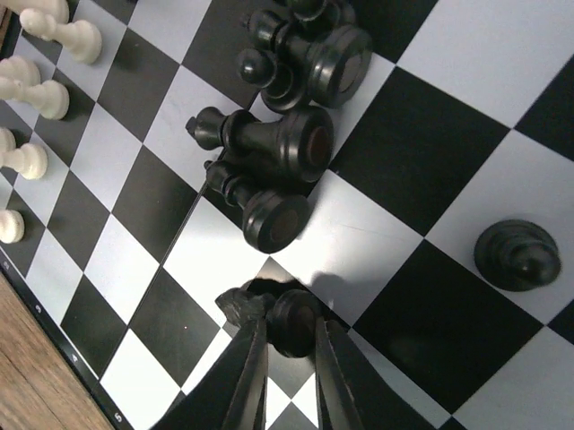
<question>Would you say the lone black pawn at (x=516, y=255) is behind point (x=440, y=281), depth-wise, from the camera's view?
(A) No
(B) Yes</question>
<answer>(A)</answer>
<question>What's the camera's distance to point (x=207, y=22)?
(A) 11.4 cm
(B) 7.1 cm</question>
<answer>(A)</answer>
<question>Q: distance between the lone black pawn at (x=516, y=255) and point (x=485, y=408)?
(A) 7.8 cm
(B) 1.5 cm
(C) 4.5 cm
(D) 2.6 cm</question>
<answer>(C)</answer>
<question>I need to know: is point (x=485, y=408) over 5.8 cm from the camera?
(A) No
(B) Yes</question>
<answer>(B)</answer>
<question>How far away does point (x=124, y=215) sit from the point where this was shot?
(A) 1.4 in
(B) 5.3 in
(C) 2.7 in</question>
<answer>(B)</answer>
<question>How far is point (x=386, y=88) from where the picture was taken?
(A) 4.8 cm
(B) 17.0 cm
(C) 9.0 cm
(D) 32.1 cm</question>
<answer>(C)</answer>
